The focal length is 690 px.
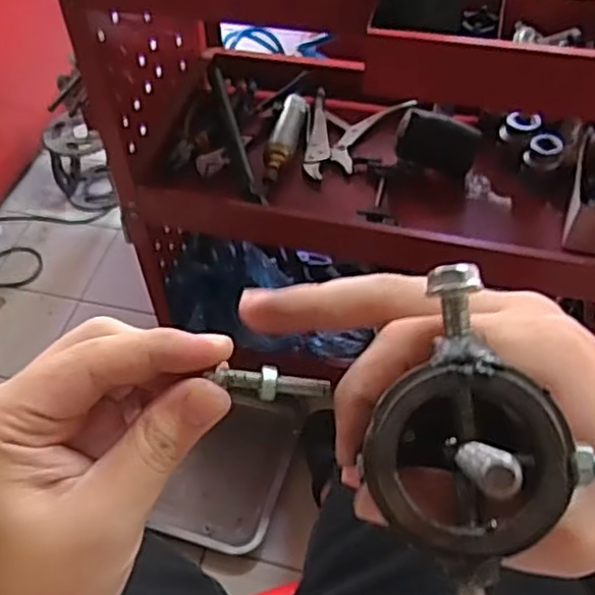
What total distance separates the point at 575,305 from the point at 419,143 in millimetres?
353

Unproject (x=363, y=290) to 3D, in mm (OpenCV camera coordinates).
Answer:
(19, -2, 209)

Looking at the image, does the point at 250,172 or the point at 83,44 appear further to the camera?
the point at 250,172

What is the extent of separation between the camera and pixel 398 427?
0.566 ft

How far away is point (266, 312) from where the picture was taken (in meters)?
0.21

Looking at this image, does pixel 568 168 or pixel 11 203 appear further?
pixel 11 203

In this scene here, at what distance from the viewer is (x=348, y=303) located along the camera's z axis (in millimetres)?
208

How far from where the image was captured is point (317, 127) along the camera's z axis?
0.99 metres

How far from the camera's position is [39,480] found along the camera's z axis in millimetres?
201

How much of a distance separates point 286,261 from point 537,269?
1.242 feet

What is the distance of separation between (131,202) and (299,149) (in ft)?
0.78

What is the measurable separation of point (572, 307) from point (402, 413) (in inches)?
37.32

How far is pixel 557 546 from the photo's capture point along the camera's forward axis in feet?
0.59

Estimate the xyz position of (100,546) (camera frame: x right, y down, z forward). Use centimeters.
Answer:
(-5.9, 7.4, 19.9)

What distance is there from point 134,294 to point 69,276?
150 millimetres

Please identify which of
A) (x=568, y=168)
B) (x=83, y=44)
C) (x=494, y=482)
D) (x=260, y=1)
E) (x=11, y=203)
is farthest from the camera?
(x=11, y=203)

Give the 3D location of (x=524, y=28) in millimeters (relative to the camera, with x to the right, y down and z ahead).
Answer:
(181, -215, 585)

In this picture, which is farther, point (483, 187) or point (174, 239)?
point (174, 239)

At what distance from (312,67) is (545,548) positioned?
94.8 cm

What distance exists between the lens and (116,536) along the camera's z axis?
20.1 centimetres

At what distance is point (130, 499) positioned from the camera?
202 millimetres

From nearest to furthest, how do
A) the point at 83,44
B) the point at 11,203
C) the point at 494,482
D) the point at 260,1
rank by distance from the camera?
the point at 494,482
the point at 83,44
the point at 260,1
the point at 11,203

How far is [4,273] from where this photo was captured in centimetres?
132.2
